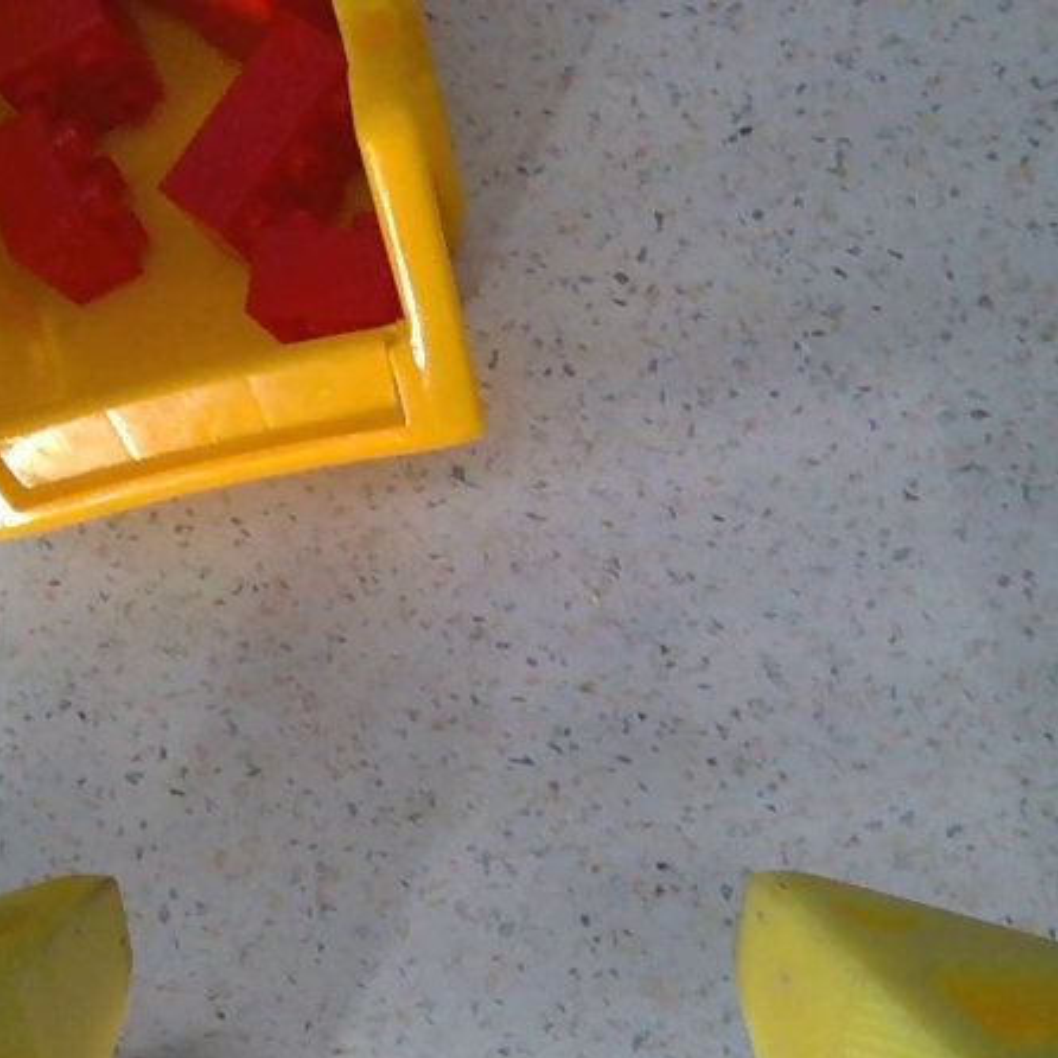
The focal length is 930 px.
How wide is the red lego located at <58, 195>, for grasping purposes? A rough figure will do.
3 centimetres
